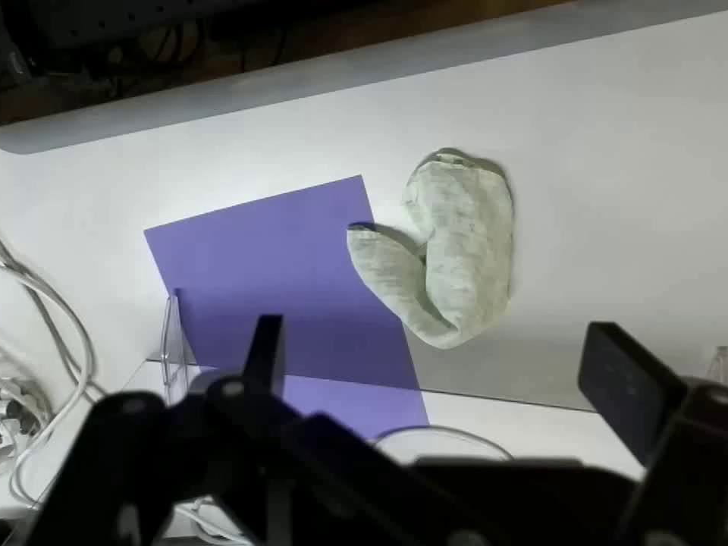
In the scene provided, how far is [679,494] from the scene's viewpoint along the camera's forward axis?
3.24 inches

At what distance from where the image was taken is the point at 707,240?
59.3 cm

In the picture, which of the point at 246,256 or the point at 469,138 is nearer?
the point at 469,138

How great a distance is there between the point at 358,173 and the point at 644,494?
52.5 centimetres

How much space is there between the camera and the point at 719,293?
61.4cm

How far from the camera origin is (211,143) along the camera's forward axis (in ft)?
1.92

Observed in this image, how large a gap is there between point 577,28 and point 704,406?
0.50 meters

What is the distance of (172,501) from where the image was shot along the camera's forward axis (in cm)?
11.2

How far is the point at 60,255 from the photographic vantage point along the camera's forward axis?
2.109 feet

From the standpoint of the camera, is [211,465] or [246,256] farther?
[246,256]

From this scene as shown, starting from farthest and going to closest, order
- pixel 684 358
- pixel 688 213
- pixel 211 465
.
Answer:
pixel 684 358 > pixel 688 213 > pixel 211 465

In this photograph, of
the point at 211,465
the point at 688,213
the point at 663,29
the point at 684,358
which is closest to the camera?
the point at 211,465

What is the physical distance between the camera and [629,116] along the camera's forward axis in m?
0.55

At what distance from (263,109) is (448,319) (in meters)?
0.28

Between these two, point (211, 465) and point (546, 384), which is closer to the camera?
point (211, 465)

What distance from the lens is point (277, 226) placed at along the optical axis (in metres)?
0.61

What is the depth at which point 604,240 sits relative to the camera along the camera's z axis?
0.60 m

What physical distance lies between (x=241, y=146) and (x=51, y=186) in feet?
0.75

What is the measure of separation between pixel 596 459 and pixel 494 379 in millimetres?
167

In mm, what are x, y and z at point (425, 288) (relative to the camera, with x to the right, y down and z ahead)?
(61, 16, 568)

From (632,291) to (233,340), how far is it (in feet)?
1.49

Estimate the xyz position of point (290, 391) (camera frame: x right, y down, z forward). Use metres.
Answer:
(-0.093, 0.148, 0.688)

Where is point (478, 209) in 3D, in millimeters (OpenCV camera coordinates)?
(110, -61, 543)
